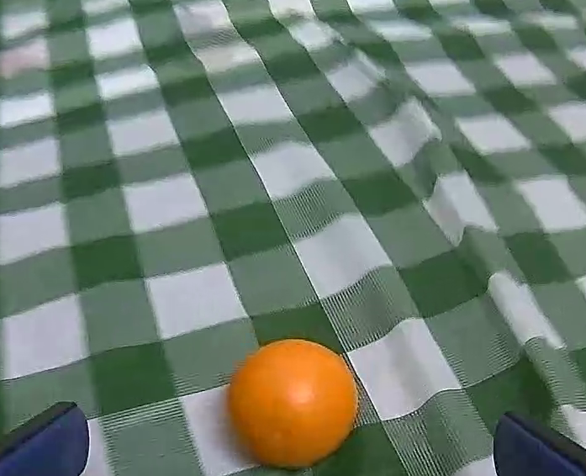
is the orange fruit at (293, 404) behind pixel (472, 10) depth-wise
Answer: no
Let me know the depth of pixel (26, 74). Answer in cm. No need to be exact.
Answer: approx. 37 cm
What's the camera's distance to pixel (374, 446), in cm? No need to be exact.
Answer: approx. 19 cm
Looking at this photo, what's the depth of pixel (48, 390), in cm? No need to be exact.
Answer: approx. 21 cm
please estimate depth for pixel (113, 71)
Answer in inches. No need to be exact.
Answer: approx. 14 in
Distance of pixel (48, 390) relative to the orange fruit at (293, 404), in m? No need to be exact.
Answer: approx. 0.09 m
